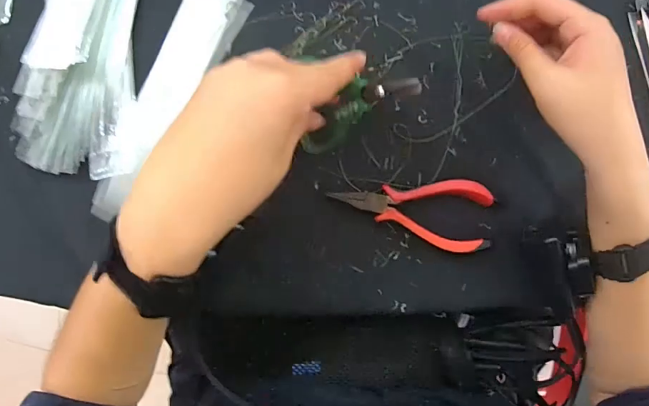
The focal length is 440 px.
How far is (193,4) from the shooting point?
0.987 feet

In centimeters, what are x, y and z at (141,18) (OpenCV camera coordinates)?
(-14.5, -14.6, 30.5)

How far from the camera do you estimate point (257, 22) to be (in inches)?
11.87

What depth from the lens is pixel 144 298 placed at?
0.216 m

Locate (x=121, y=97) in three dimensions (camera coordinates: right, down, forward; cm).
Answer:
(-15.3, -7.9, 30.0)

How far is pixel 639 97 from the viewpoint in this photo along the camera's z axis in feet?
0.964

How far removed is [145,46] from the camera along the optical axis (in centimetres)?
30.3

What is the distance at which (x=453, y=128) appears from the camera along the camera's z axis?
300 mm

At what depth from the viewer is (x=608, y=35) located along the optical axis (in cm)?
21.5

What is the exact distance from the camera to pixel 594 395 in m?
0.292

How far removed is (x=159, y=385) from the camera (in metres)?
0.479

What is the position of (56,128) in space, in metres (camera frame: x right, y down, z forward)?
(-0.206, -0.056, 0.290)
